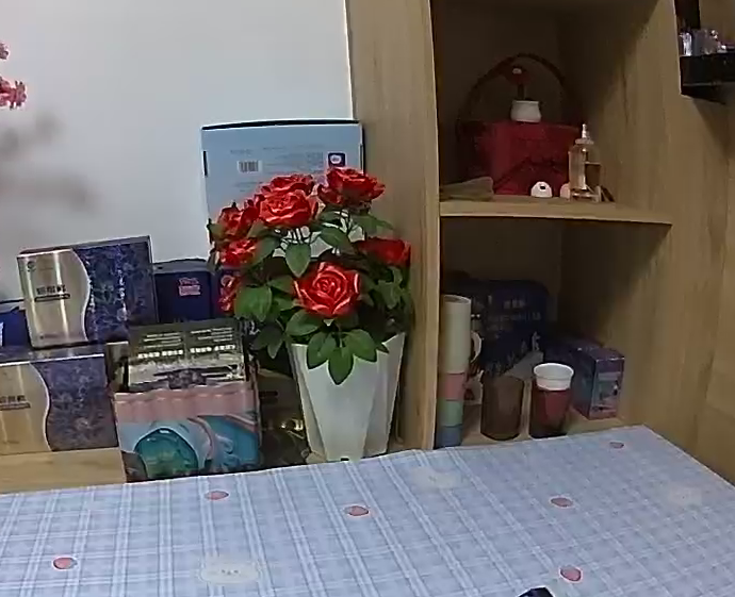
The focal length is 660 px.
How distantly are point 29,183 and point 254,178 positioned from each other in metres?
0.41

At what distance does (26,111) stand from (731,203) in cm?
123.1

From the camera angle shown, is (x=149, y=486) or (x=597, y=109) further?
(x=597, y=109)

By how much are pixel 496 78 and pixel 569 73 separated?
17.0 cm

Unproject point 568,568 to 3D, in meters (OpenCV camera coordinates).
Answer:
(0.234, 0.285, 0.661)

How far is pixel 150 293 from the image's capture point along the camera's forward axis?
1004 millimetres

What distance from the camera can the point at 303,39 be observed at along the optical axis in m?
1.15

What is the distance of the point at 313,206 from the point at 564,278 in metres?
0.69

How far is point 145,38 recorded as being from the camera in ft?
3.53

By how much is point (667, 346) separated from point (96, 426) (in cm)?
95.1

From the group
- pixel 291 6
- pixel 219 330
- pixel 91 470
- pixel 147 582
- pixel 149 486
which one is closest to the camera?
pixel 147 582

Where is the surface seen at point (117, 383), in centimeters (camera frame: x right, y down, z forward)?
(-36.2, 12.0, 90.0)

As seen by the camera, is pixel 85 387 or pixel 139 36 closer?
pixel 85 387

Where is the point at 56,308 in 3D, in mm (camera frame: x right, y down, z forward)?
(-488, 5, 960)

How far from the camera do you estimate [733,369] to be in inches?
39.18

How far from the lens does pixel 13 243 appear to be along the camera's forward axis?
1081 mm

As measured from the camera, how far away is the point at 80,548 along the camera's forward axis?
2.183 ft

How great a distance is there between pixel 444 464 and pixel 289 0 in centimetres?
85.1

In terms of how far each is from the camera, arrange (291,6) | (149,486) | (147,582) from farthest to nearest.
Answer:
(291,6), (149,486), (147,582)

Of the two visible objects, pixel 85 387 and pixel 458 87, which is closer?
pixel 85 387

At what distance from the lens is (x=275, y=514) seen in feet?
2.50

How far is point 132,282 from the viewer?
3.251 feet

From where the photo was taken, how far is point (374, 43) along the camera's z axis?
102.5cm
